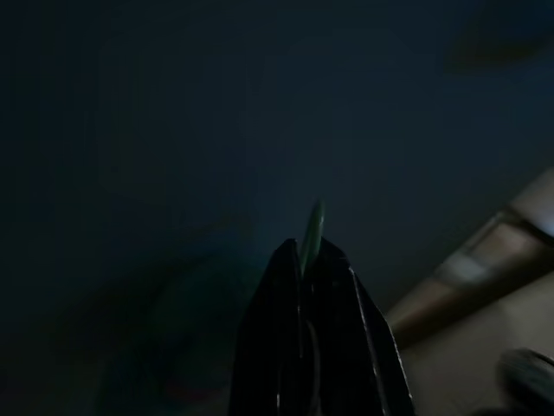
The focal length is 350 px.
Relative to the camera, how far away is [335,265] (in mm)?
87

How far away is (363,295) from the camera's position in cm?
8.4

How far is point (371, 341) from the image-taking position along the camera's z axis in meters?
0.072
